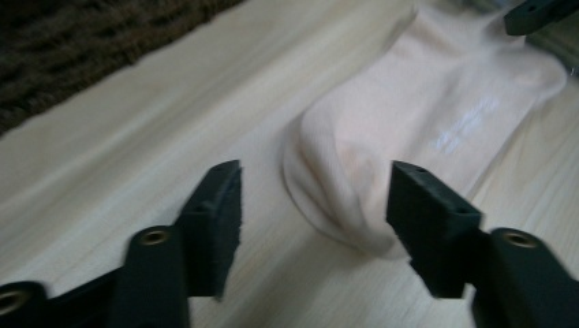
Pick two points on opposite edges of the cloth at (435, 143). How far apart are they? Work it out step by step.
Actual size ≈ 8.5 cm
Edge pixels: (368, 69), (473, 185)
Size in the image = √((473 − 368)² + (185 − 69)²) = 156 px
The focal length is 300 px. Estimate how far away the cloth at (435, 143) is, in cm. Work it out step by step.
Distance = focal length × actual size ÷ size in the image = 300 × 8.5 ÷ 156 = 16.3 cm
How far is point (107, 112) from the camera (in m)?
0.142
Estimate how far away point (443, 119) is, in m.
0.164
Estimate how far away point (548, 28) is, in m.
0.199
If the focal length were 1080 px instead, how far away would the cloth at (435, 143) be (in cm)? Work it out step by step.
Distance = focal length × actual size ÷ size in the image = 1080 × 8.5 ÷ 156 = 58.8 cm
